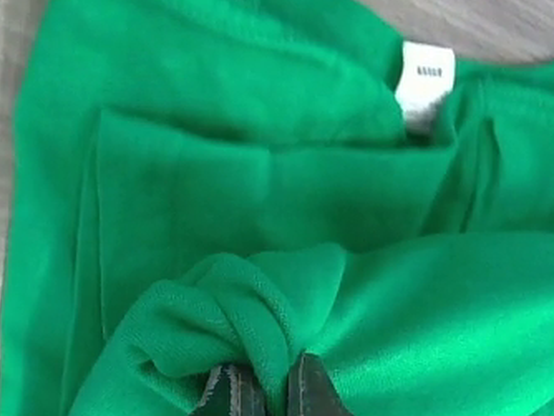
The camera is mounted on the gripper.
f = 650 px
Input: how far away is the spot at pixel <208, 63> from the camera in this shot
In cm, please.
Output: 18.4
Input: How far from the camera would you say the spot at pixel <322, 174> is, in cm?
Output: 20.6
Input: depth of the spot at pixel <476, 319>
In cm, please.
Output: 16.6
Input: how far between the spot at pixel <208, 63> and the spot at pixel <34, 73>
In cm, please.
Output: 4.5
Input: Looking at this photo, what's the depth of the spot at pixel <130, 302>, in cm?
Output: 18.6
